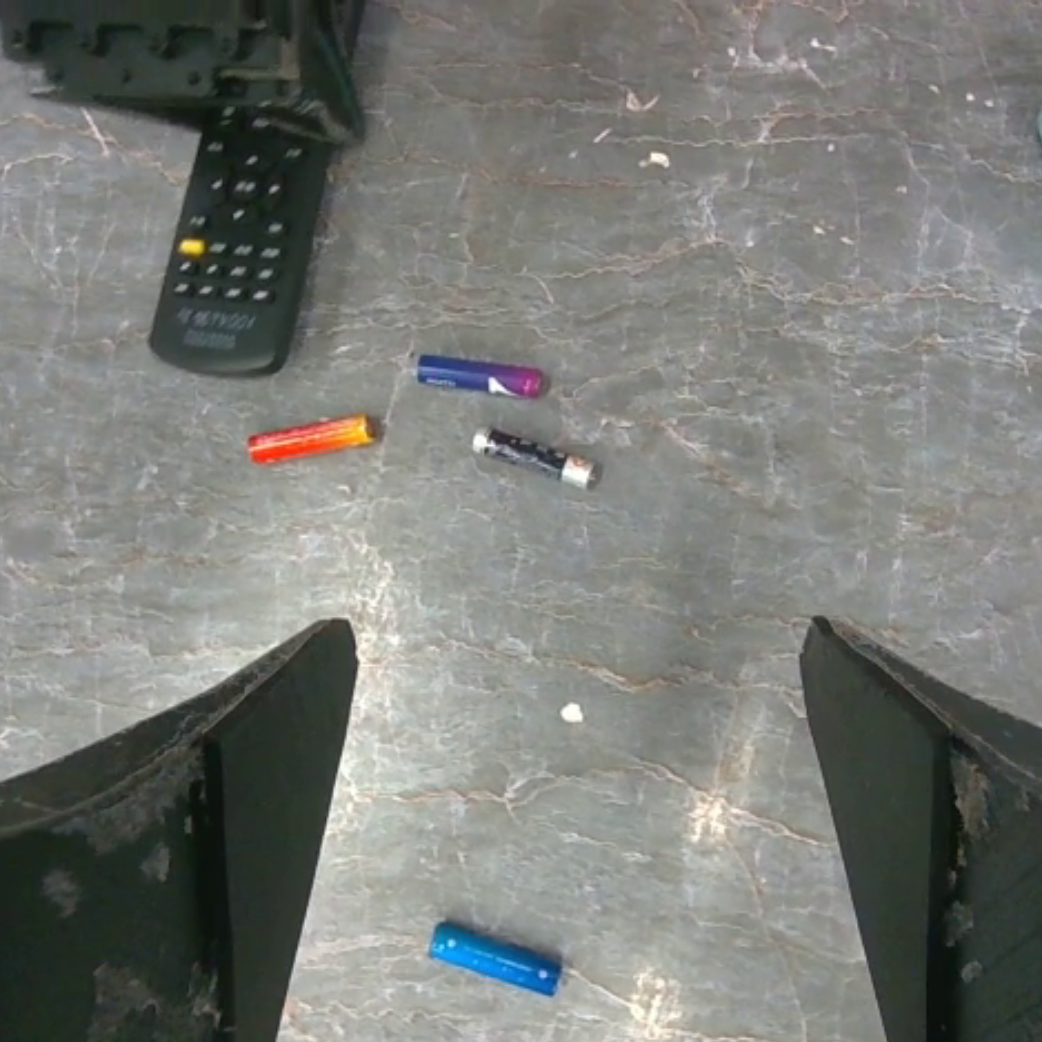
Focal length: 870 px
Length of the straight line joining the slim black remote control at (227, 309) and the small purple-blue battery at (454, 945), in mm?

223 mm

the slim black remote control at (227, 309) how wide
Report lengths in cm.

4.7 cm

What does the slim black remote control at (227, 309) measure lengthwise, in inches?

3.6 in

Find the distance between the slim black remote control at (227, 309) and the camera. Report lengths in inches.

11.6 in

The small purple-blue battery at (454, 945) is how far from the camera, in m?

0.276 m

